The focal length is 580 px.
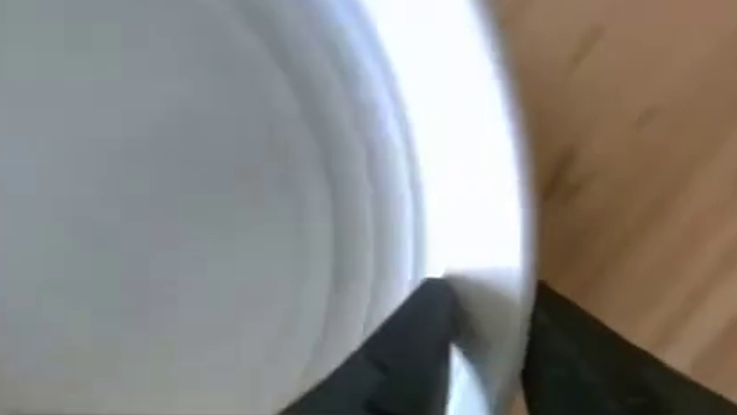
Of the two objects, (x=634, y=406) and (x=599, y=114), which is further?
(x=599, y=114)

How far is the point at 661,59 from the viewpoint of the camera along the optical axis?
0.343 ft

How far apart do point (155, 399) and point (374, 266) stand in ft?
0.172

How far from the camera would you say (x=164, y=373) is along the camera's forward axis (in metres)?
0.120

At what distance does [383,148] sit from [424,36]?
0.021 m

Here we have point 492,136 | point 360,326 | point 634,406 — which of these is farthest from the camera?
point 360,326

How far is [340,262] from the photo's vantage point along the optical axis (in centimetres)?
11.3

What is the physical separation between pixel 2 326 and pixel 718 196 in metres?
0.144

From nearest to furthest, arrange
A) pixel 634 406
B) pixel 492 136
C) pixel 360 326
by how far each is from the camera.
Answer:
pixel 634 406 < pixel 492 136 < pixel 360 326

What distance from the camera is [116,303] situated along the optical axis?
117mm

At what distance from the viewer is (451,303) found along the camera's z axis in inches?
3.69

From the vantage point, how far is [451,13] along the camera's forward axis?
0.093m

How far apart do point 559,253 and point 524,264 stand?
1.12 inches

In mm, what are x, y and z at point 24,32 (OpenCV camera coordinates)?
(-59, -30, 107)

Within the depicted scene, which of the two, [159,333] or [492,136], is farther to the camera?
[159,333]

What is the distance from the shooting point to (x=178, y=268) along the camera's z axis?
115mm

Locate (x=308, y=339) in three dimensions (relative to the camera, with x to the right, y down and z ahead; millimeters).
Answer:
(-11, 26, 116)

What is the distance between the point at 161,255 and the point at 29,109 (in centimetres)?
3.4

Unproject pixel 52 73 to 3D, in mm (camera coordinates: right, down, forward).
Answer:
(-55, -24, 109)

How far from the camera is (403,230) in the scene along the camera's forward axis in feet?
0.355

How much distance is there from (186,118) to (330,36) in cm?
3.0

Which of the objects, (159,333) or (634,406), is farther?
(159,333)

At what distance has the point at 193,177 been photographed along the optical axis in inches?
4.36
